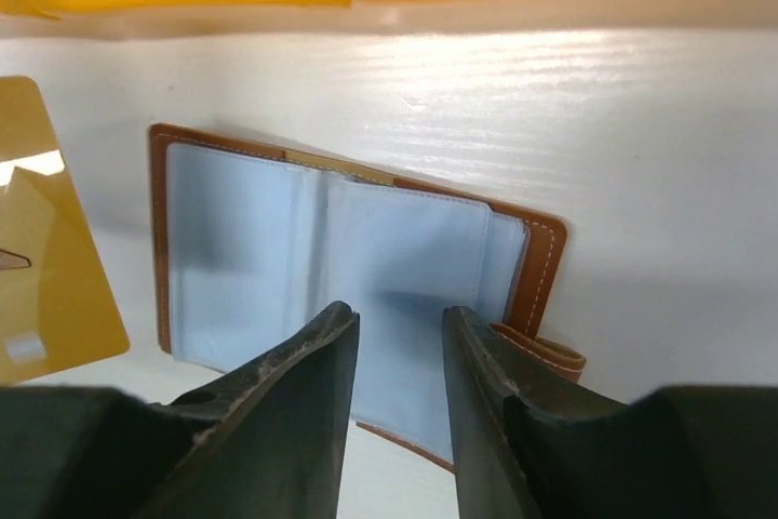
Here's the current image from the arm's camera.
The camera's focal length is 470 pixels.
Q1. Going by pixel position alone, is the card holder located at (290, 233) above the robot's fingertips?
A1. Yes.

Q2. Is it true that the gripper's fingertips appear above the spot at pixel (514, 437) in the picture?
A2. Yes.

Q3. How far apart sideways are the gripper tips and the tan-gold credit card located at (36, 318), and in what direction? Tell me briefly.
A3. Looks like 10.9 centimetres left.

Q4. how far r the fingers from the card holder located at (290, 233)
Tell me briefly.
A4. About 5.7 centimetres from the card holder located at (290, 233).

